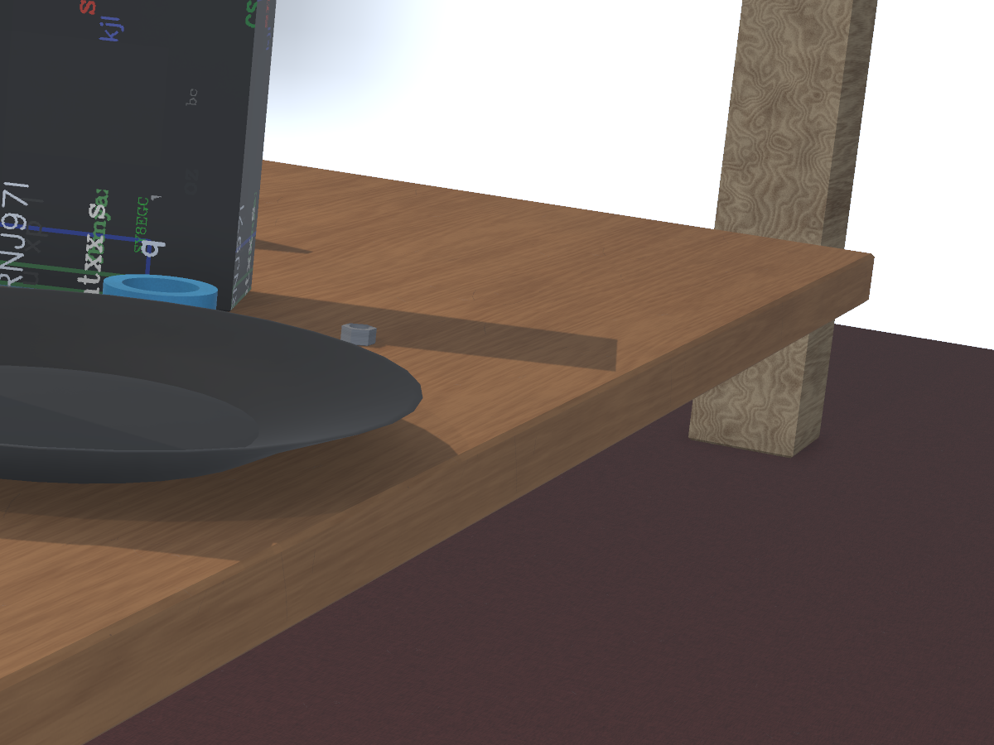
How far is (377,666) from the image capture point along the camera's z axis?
110.32 inches

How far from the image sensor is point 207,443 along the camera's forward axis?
2.757 ft

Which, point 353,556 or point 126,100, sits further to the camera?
point 126,100

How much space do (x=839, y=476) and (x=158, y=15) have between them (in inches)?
117.94

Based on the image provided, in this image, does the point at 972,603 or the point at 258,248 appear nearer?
the point at 258,248

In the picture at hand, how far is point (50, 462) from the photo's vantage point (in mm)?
755

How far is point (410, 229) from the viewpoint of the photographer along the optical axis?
1.397m

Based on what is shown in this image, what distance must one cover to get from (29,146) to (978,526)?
9.276 ft

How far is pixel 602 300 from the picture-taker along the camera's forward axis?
1.231m

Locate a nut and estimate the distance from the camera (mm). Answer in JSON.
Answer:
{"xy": [359, 334], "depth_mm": 1053}

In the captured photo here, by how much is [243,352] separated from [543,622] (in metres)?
2.122

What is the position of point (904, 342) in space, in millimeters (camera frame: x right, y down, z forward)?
(855, -63, 5266)

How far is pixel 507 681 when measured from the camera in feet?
9.183

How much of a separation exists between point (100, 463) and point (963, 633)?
8.331 ft

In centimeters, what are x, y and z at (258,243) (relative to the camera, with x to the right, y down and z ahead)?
(-12.3, -6.6, 129.2)

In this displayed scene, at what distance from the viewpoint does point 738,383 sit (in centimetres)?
407.3

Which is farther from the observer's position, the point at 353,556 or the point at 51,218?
the point at 51,218

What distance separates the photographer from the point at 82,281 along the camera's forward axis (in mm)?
1098
